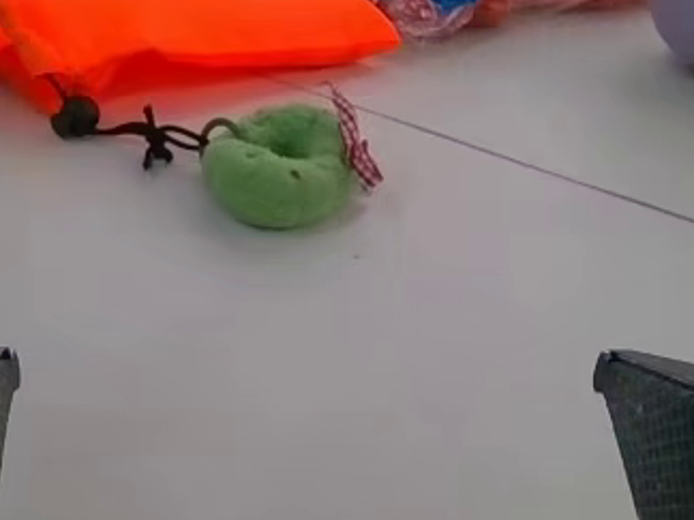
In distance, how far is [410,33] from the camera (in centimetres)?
47.7

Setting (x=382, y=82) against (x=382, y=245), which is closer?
(x=382, y=245)

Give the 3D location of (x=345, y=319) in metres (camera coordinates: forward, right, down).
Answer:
(0.244, -0.001, 0.017)

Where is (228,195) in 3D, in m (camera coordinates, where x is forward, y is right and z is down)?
(0.291, -0.041, -0.022)

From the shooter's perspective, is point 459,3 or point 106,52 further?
point 459,3

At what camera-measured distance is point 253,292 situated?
25.3 centimetres

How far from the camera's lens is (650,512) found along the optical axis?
94 mm

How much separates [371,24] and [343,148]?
151 millimetres

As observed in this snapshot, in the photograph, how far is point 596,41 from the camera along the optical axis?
1.663 ft

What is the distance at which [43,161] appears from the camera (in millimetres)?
318

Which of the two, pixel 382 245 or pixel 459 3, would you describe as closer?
pixel 382 245

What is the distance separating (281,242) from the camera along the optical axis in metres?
0.281

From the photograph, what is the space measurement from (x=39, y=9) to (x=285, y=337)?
0.196 meters

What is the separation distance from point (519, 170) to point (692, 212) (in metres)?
0.063

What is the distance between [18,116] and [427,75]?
200mm

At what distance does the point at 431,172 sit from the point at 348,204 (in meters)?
0.045

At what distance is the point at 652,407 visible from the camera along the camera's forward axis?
0.309 feet

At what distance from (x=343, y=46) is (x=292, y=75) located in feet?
0.098

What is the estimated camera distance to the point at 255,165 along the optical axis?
286 millimetres

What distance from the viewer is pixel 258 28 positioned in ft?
1.325

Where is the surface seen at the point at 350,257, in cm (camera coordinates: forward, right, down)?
(27.6, 0.0, 0.0)
